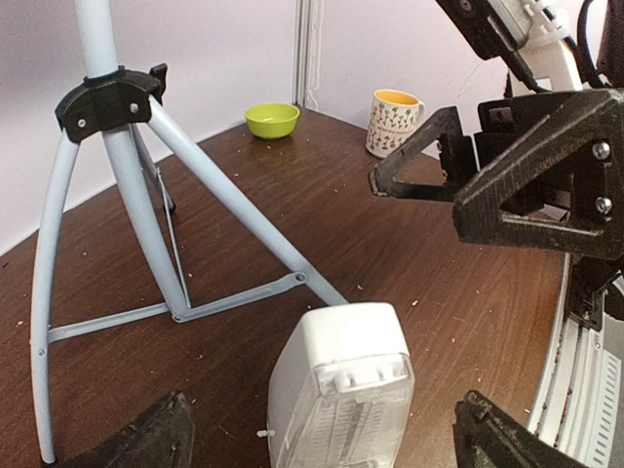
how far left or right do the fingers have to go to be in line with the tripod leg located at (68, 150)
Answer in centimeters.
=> left 13.9 centimeters
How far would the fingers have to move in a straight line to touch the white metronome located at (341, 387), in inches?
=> 0.6 inches
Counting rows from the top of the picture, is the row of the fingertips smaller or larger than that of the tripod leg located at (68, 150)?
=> larger
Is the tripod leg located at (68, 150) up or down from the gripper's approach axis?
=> up
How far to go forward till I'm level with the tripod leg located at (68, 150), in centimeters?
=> 8.3 centimeters
